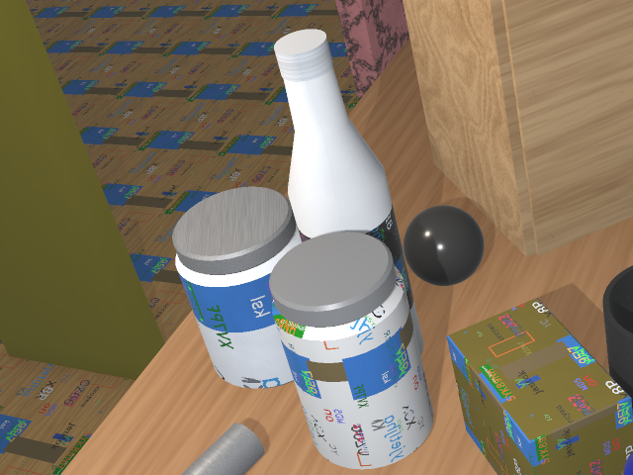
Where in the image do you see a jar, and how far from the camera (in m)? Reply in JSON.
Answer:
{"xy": [236, 280], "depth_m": 0.664}

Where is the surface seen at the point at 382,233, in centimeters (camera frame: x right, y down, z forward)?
(3.9, -0.3, 64.5)

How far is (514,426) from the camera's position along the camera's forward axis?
0.540 meters

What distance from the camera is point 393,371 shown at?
1.970 ft

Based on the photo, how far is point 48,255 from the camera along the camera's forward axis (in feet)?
5.864

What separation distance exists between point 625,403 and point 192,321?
36.1 cm

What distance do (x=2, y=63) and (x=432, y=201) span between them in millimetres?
905

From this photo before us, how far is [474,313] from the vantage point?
735 millimetres

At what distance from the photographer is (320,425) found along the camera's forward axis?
62.6 cm

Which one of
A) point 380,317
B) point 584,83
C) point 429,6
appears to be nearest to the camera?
point 380,317

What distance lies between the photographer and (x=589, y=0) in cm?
68.0

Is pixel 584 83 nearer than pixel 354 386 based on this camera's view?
No

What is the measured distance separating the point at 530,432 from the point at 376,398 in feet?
0.335

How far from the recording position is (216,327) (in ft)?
2.267

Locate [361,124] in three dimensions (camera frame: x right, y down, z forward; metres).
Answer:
(0.041, -0.103, 0.984)

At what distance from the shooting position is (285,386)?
2.357 feet

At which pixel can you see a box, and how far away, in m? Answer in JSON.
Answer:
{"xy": [539, 397], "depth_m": 0.550}

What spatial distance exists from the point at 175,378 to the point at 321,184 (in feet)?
0.684

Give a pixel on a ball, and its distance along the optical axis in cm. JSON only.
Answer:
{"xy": [443, 245], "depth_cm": 72.9}

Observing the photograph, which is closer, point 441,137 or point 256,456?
point 256,456
